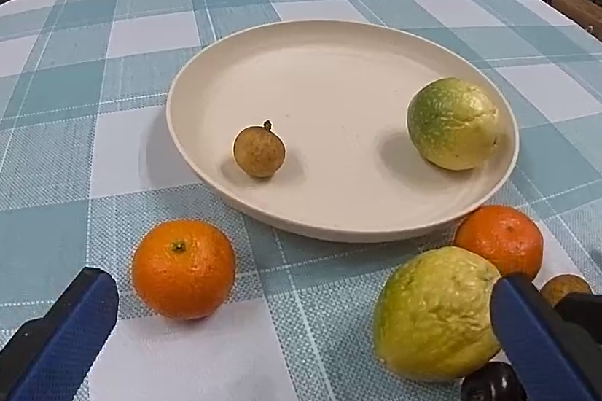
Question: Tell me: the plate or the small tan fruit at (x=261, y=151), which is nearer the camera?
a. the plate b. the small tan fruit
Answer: b.

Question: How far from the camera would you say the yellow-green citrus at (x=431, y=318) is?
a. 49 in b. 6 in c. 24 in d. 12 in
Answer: b.

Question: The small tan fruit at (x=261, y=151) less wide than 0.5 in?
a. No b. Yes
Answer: a.

